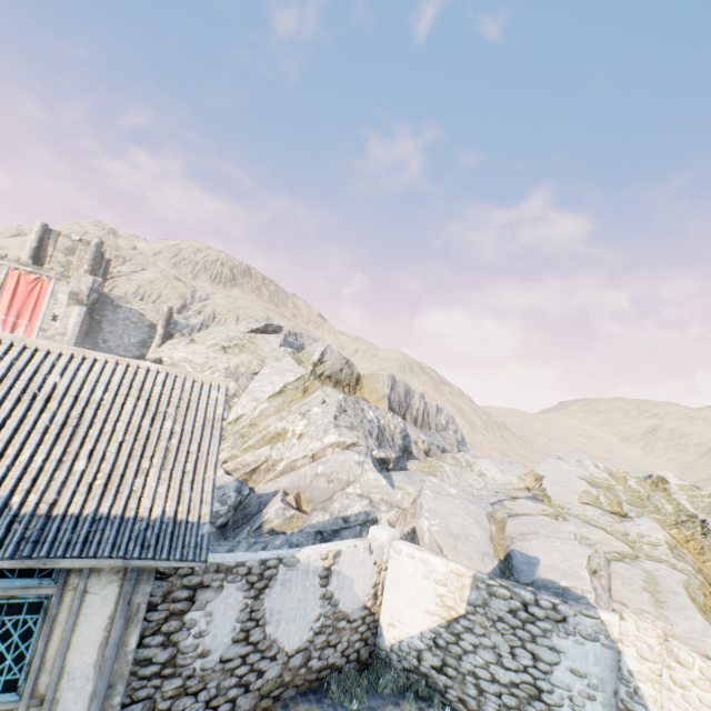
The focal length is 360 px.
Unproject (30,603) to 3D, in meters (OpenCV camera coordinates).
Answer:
(-4.63, 3.54, 5.06)

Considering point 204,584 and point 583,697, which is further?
point 583,697

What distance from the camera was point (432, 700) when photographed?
8.40 metres

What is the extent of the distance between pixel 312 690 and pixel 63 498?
22.7 ft

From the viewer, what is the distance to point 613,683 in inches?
287

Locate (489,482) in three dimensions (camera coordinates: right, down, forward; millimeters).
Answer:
(7061, 6709, 18750)

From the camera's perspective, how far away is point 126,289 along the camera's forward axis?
6925cm

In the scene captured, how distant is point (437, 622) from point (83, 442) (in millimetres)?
8926

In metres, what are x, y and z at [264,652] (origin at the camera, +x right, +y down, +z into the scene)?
(-1.88, 6.16, 7.36)

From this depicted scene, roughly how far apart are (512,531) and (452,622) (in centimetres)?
423

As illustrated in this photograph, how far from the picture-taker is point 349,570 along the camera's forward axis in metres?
8.87

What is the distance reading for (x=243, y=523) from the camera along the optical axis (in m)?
16.6

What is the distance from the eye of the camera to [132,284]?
71375 millimetres

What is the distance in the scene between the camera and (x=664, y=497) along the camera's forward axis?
14555mm

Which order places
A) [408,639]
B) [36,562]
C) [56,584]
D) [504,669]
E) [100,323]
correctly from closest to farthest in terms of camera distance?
[36,562]
[56,584]
[504,669]
[408,639]
[100,323]

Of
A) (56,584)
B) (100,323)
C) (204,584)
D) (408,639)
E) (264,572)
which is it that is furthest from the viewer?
(100,323)

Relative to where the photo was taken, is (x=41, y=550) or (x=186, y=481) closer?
(x=41, y=550)

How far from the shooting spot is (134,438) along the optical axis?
655 cm

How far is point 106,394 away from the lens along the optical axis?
687cm

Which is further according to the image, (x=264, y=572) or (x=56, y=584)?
(x=264, y=572)

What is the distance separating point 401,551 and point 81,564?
23.9ft

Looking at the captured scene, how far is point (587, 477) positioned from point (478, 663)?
12106mm

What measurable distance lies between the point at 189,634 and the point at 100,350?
123 feet
